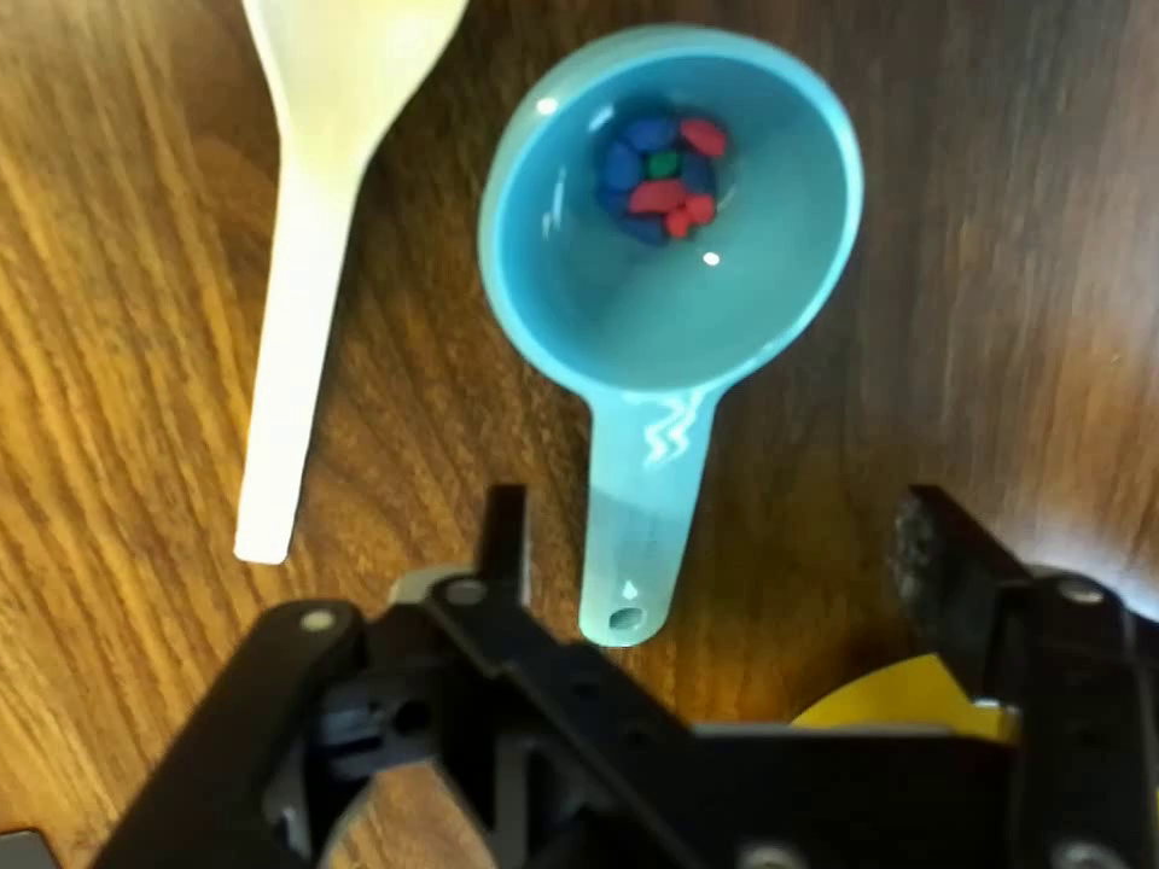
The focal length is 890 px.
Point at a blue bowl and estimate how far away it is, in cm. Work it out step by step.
Location: (640, 321)
Edges: (479, 239), (745, 375)
Size in pixels = √((745 − 479)² + (375 − 239)²) = 299 px
Physical size ≈ 5.5 cm
Distance from the camera = focal length × physical size / size in pixels = 890 × 5.5 / 299 = 16.4 cm
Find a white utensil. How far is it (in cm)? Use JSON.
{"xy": [350, 52], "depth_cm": 14.5}
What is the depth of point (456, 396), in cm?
18.9
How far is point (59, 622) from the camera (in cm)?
20.1
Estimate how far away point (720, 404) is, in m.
0.20
